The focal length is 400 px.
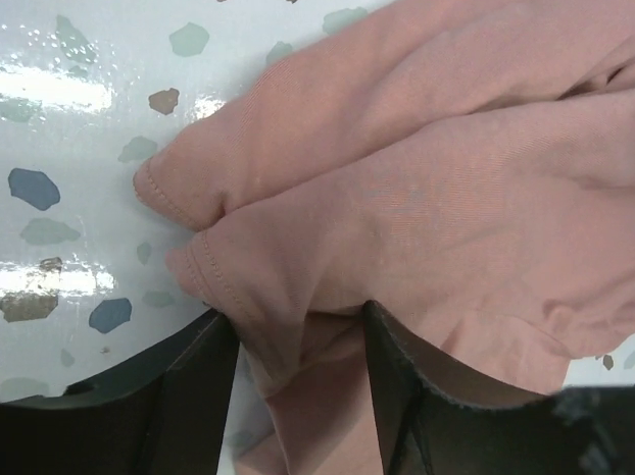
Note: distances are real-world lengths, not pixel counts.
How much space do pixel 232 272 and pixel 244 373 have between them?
65 millimetres

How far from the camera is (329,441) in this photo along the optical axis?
0.149 metres

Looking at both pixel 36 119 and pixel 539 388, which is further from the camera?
pixel 539 388

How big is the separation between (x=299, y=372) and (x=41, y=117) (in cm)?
12.7

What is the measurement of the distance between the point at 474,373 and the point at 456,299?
8.4 centimetres

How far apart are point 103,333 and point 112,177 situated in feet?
0.192

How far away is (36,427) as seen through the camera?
43 millimetres

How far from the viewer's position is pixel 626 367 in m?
0.272

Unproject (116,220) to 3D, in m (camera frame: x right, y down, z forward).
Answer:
(-0.073, -0.006, 0.145)

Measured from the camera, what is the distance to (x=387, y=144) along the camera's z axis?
14.9 centimetres

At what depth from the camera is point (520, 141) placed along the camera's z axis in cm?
13.8

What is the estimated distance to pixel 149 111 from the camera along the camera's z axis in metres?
0.143

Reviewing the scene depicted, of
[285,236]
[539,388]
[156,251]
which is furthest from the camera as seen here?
[539,388]

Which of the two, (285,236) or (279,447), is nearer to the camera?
(285,236)

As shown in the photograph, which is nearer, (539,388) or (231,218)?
(231,218)

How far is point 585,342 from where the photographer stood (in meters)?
0.227

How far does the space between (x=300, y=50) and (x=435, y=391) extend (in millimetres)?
131

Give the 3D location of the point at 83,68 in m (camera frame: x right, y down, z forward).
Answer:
(-0.079, -0.057, 0.134)

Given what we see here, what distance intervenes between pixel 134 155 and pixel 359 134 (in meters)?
0.082

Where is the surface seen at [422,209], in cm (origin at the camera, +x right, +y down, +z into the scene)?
(3.5, -0.9, 13.4)

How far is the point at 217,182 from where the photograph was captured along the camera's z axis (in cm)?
13.5

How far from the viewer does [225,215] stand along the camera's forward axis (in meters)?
0.141

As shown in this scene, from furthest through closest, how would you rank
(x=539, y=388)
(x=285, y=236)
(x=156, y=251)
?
(x=539, y=388), (x=156, y=251), (x=285, y=236)
